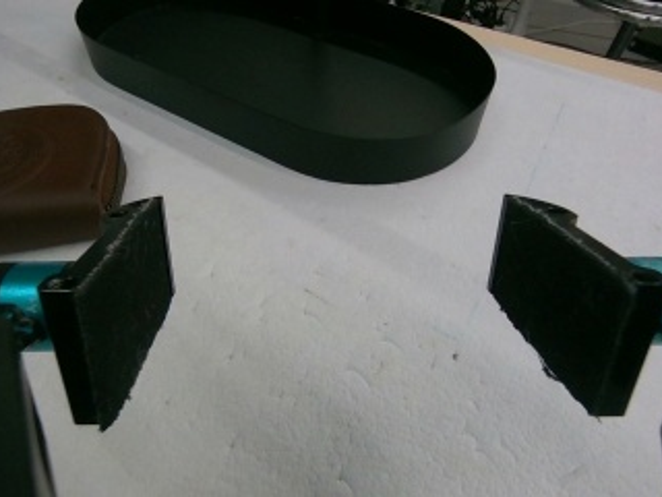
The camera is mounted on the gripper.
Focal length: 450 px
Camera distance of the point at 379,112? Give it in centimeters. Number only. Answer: 28.4
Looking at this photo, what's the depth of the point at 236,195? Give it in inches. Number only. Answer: 9.1
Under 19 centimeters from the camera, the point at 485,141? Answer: no
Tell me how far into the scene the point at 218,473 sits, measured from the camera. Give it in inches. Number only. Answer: 5.7
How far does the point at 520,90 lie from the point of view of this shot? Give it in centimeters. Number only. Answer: 31.1
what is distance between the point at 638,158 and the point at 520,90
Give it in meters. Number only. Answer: 0.084
